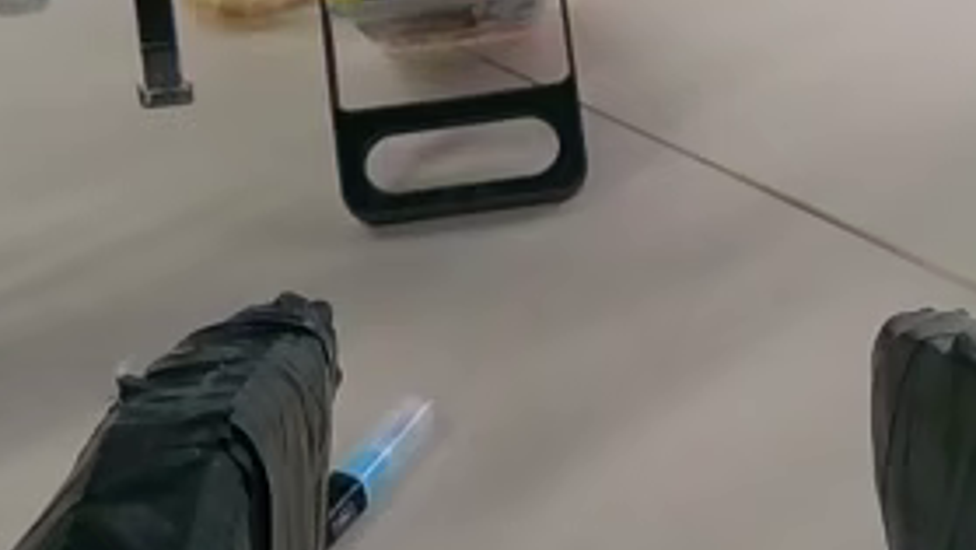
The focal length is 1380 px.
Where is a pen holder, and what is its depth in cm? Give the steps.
Location: (449, 40)
Opposite edges: (328, 59), (571, 31)
Apparent span = √((571 − 328)² + (59 − 31)²) = 245 px
True span ≈ 8.1 cm
Distance = focal length × true span / apparent span = 1380 × 8.1 / 245 = 45.6 cm
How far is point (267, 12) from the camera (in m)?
0.57
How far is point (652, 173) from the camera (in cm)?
43.0
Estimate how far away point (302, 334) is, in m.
0.10
